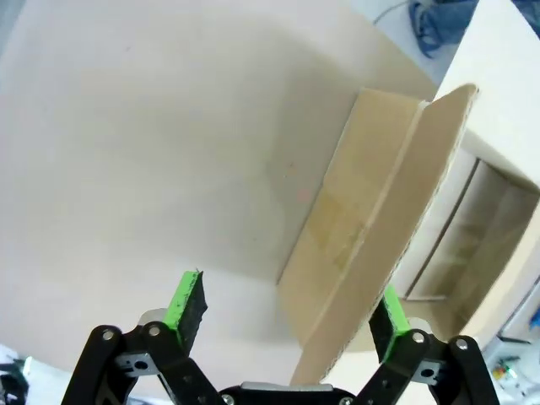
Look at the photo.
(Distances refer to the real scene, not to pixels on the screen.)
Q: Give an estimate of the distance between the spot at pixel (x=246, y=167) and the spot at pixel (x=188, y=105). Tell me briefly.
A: Somewhere around 0.083 m.
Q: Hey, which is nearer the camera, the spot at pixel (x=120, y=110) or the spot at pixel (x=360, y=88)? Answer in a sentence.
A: I'd say the spot at pixel (x=120, y=110).
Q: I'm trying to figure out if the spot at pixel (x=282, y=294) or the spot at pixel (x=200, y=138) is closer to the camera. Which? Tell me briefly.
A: Looks like the spot at pixel (x=200, y=138).
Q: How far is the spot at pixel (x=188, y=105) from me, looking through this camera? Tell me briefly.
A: Around 0.256 m.
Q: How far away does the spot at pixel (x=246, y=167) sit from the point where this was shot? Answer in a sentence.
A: It's about 0.295 m away.
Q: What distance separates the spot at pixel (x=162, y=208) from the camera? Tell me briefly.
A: Approximately 0.284 m.
